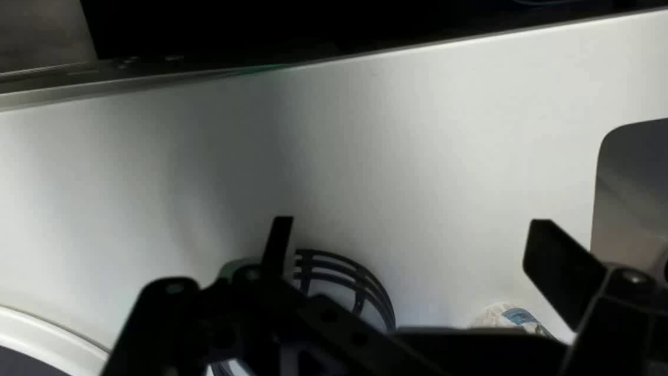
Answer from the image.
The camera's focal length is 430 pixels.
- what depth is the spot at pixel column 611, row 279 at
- about 4.6 in
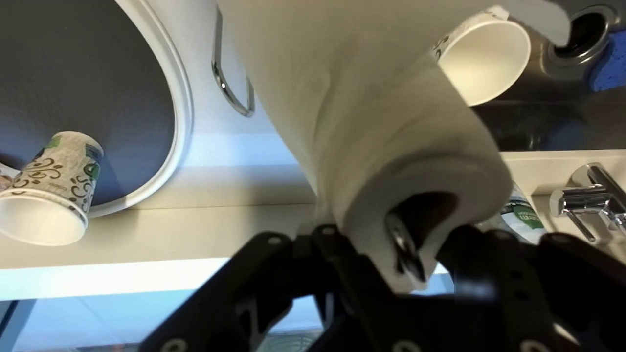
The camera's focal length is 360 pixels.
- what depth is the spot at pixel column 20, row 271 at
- about 20.9 in
